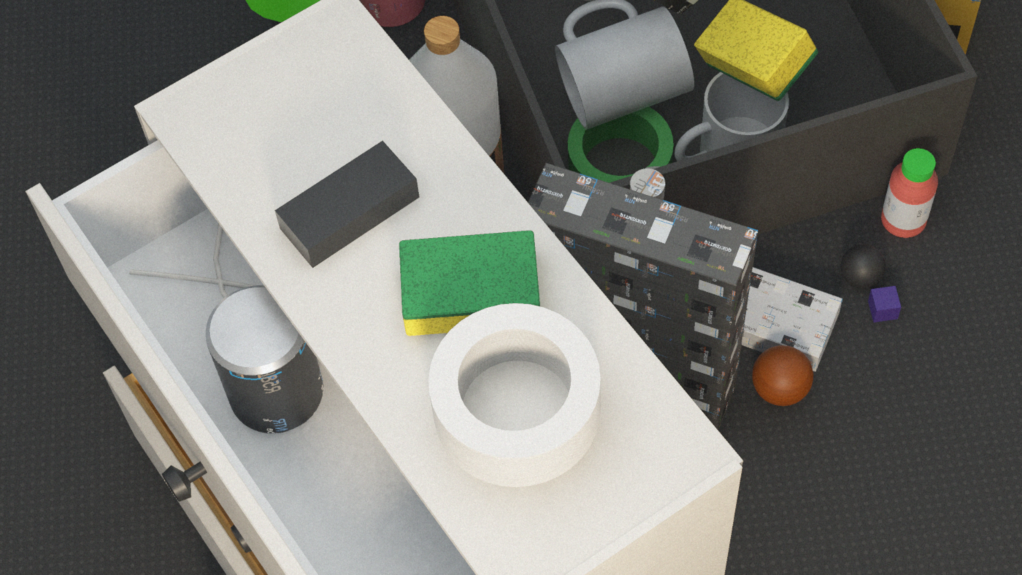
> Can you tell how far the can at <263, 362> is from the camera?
I'd say 4.5 ft.
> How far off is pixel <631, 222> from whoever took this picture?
5.1 ft or so.
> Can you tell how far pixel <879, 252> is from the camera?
Approximately 6.0 ft.
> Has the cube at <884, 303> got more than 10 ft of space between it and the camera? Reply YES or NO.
NO
